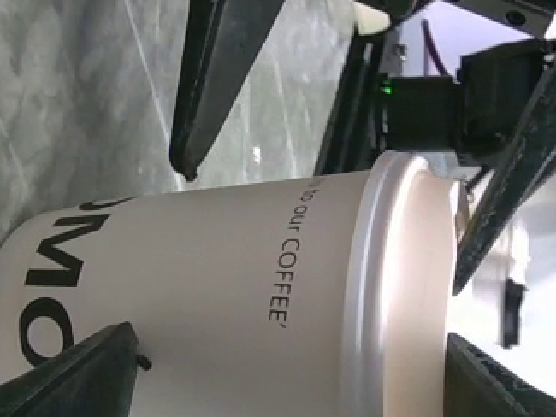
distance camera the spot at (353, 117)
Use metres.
0.505 metres.

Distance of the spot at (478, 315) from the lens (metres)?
0.808 metres.

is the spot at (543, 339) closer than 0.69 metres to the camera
No.

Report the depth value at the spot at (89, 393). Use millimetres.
121 millimetres.

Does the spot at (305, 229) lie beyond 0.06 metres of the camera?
Yes.

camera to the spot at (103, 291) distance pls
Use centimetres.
16.1 centimetres.

